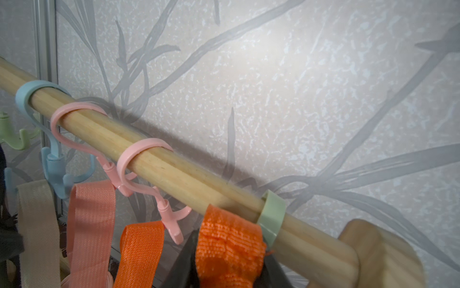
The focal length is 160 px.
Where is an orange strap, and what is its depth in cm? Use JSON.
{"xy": [230, 247], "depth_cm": 6.6}
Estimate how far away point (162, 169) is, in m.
0.118
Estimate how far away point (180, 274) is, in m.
0.063
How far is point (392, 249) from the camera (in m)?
0.080
